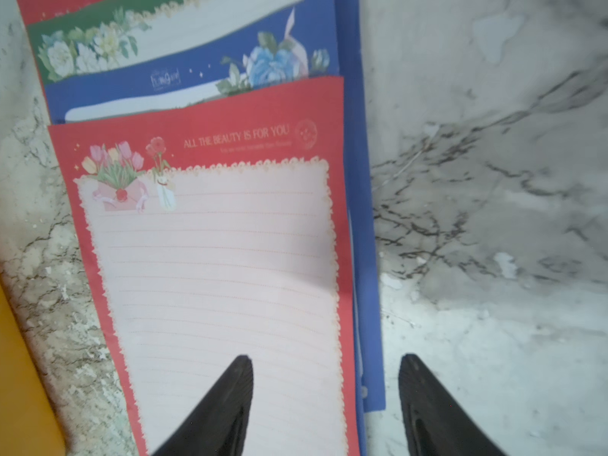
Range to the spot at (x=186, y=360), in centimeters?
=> Looks like 17.1 centimeters.
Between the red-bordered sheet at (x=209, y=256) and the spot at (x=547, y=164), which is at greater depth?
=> The red-bordered sheet at (x=209, y=256) sits farther back.
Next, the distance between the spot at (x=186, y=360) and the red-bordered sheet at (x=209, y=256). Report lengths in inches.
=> Around 2.9 inches.
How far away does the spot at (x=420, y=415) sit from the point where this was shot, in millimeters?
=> 76 millimeters.
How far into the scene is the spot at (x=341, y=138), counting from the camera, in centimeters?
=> 10.4 centimeters or so.
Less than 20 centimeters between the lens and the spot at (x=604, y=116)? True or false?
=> True.
